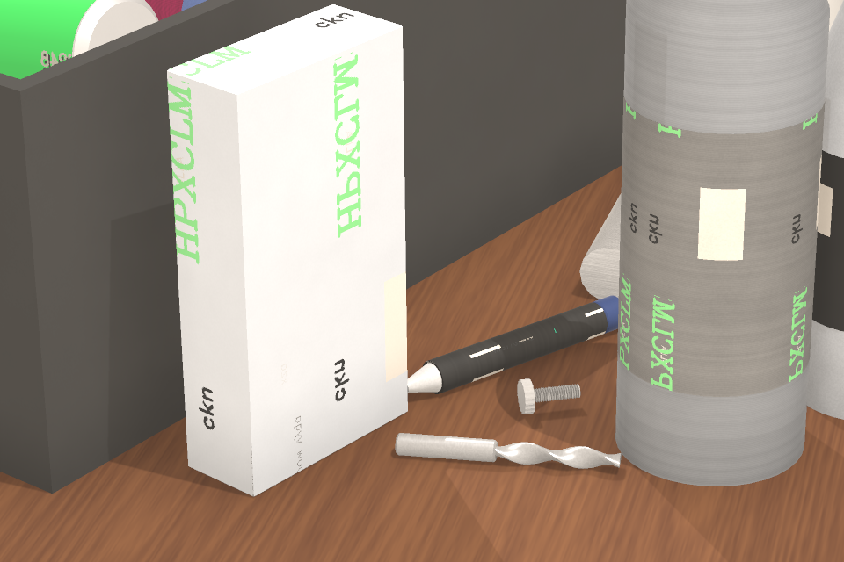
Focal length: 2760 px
1. real length of the box at (290, 243)?
Approximately 17.7 cm
2. Between the marker at (516, 347) and the box at (290, 243), how far is it?
Approximately 15.2 cm
3. how far is it the drill bit at (493, 450) to the bolt at (542, 394)
Approximately 4.8 cm
